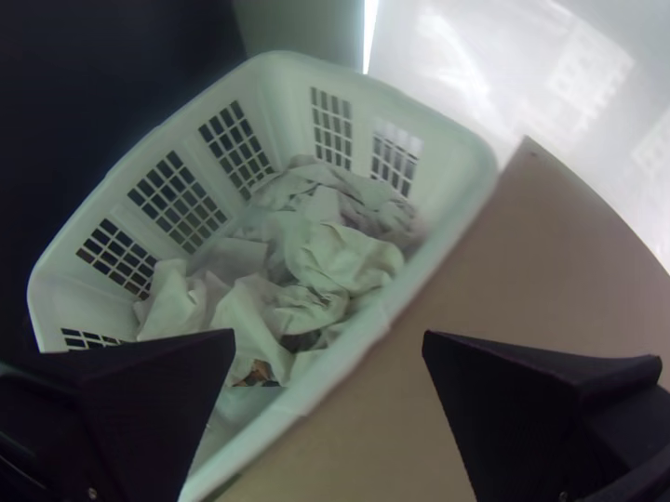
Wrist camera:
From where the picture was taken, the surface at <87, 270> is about 39.8cm away.
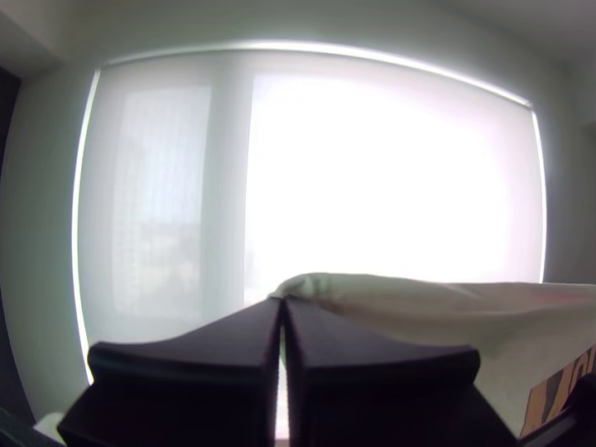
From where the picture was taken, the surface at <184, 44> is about 82.8cm away.
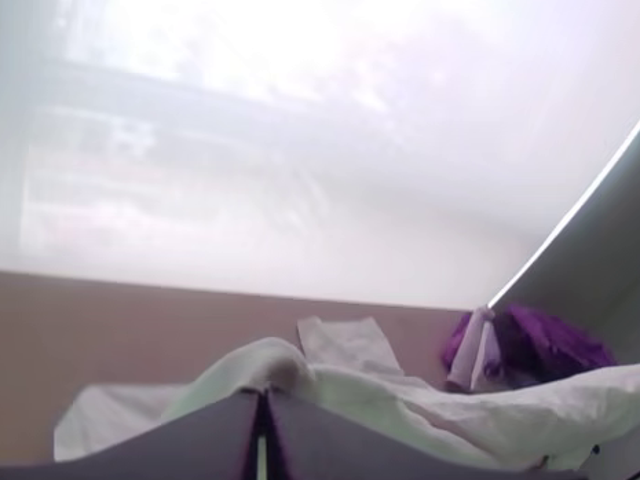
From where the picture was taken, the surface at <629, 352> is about 173.2cm away.
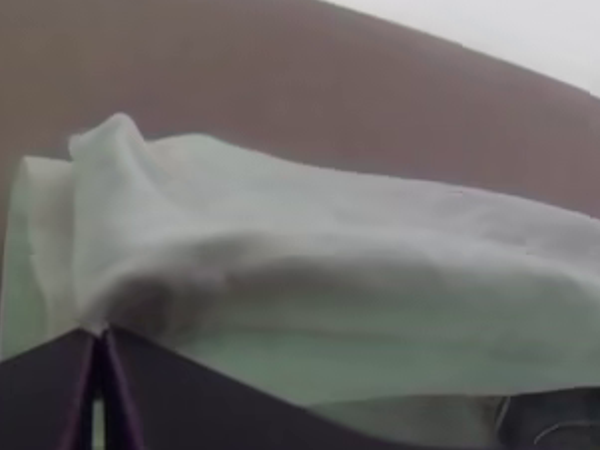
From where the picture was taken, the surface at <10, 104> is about 22.7cm away.
